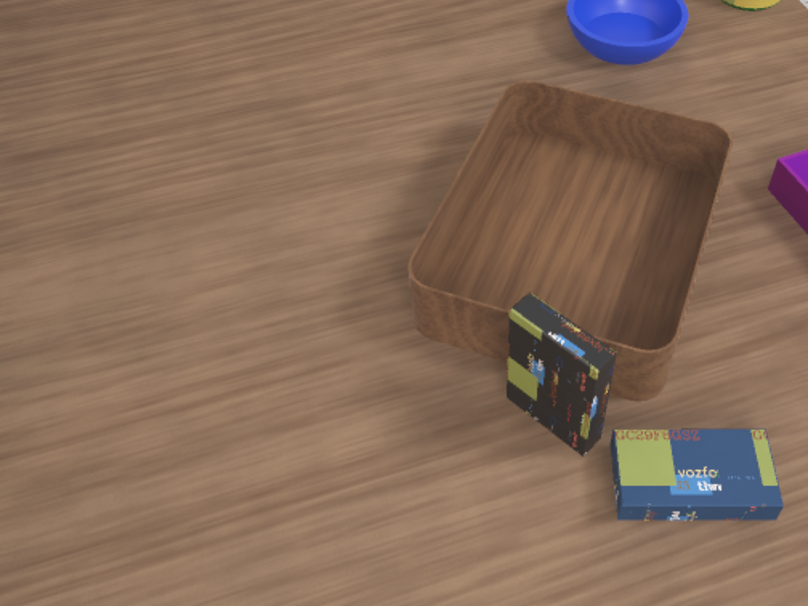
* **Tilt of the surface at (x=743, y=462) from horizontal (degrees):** 0°
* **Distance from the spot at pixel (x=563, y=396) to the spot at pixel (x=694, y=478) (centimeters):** 7 cm
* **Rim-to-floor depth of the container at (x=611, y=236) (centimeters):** 4 cm
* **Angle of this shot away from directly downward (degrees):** 38°
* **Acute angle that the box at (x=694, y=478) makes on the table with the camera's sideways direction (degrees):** 3°
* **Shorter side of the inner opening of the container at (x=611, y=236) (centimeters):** 14 cm
